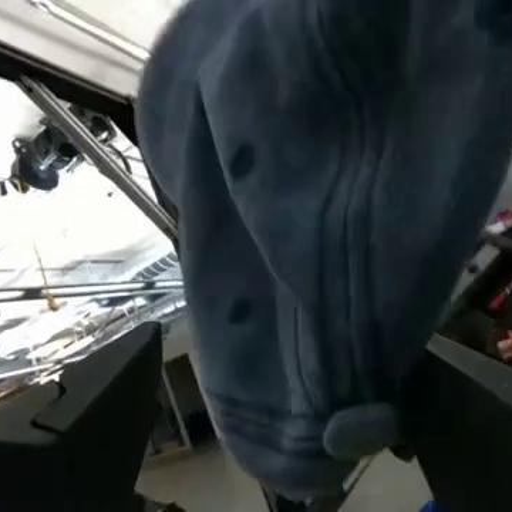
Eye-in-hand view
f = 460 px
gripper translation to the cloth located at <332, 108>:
0.7 cm to the right; 5.3 cm up; 1.9 cm back
